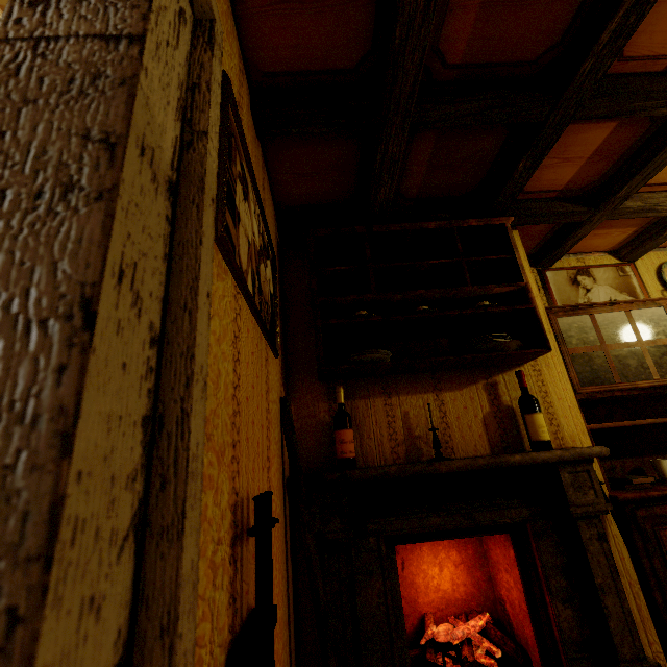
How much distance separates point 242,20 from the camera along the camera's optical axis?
1.31 metres

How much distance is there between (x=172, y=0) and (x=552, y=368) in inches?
98.5

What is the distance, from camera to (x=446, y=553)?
224 centimetres

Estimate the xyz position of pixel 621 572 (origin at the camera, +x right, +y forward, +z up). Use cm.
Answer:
(155, 179, -129)

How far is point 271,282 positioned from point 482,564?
2.28 metres

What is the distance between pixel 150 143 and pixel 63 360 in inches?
13.4

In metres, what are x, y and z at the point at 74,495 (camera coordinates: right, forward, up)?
(-0.22, 0.29, -0.14)

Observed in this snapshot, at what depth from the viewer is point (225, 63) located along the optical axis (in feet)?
3.53

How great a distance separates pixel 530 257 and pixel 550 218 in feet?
2.52

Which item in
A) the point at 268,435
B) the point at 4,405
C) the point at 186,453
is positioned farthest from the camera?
the point at 268,435

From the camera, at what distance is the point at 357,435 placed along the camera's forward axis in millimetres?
2029

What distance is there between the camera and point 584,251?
318cm

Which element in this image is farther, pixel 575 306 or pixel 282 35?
pixel 575 306

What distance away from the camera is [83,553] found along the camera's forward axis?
0.29 meters

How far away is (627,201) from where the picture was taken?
8.00ft

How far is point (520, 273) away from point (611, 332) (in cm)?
92

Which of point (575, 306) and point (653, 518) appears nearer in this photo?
point (653, 518)

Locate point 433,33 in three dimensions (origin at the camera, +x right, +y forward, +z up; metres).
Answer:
(0.42, 1.41, 1.27)

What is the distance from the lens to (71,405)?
302mm

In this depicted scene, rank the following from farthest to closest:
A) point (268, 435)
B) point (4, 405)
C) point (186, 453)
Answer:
point (268, 435) > point (186, 453) > point (4, 405)

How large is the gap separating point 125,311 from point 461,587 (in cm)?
268

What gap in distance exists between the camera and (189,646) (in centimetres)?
39

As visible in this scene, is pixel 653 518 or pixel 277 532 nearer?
pixel 277 532
